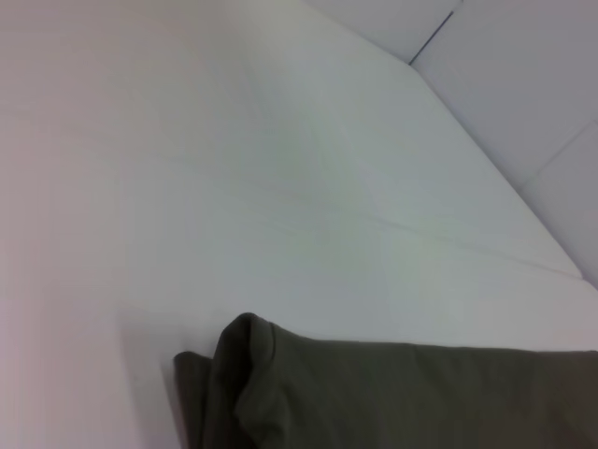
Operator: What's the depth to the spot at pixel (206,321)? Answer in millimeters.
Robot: 321mm.
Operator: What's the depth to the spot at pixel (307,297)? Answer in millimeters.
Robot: 398mm.
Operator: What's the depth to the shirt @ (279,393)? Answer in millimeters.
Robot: 261mm.
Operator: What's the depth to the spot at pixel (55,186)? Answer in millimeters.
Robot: 324mm.
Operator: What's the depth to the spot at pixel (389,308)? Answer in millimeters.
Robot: 457mm.
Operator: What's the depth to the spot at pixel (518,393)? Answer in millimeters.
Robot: 481mm.
